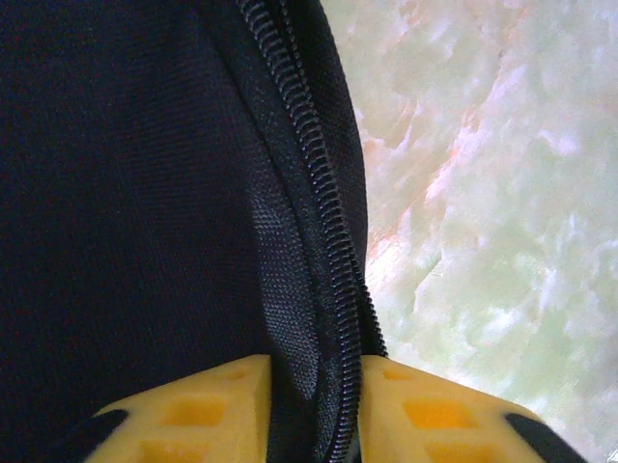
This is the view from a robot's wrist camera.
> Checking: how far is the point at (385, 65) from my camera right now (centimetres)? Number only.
14.2
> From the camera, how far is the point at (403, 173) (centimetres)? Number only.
15.2
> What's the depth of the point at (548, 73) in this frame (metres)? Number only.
0.168
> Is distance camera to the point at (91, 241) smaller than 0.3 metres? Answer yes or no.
yes
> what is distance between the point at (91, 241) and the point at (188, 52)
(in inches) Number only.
2.5
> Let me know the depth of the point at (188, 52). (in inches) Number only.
4.0
